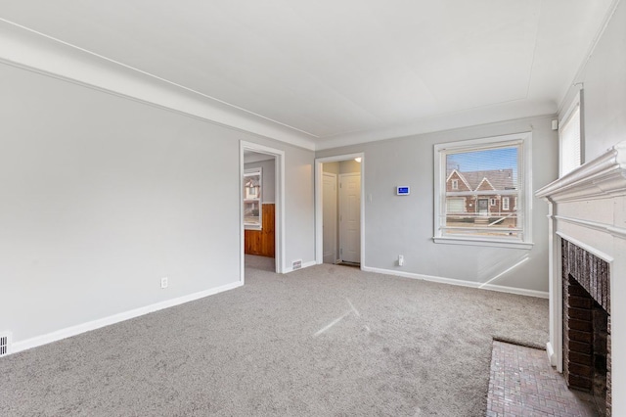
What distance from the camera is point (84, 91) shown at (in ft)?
8.87

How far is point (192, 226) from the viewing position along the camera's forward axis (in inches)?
142

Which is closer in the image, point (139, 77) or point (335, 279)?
point (139, 77)

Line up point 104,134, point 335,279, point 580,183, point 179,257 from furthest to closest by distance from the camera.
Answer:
point 335,279, point 179,257, point 104,134, point 580,183

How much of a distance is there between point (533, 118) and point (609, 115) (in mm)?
2215

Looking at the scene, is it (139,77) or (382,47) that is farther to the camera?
(139,77)

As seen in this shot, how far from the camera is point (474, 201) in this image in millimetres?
4203

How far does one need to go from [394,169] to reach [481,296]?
7.42ft

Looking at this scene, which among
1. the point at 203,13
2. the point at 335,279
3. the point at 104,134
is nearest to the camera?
the point at 203,13

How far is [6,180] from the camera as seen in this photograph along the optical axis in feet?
7.50

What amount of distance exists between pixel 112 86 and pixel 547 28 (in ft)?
12.5

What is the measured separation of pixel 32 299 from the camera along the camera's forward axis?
241cm

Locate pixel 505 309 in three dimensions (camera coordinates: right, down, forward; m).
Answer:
(2.17, 1.14, 3.24)

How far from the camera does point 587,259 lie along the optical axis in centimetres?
143

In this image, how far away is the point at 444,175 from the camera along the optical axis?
4.46 meters

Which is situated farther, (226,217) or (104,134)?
(226,217)

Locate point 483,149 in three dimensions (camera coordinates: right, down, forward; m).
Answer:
(2.47, -0.86, 4.15)

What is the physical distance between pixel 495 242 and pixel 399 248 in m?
1.37

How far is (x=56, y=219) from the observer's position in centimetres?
254

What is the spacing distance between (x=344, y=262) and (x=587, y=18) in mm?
5354

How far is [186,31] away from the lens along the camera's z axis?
216cm

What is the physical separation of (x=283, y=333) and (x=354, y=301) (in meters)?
1.19

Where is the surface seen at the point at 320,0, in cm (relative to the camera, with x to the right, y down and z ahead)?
(5, -135, 186)
